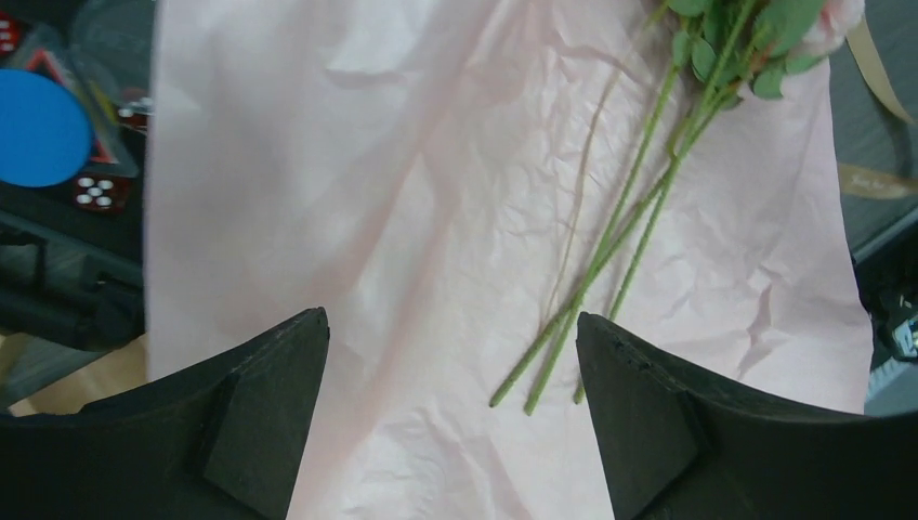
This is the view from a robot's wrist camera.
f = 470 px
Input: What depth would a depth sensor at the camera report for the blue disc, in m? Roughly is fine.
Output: Approximately 0.20 m
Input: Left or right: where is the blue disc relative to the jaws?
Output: Left
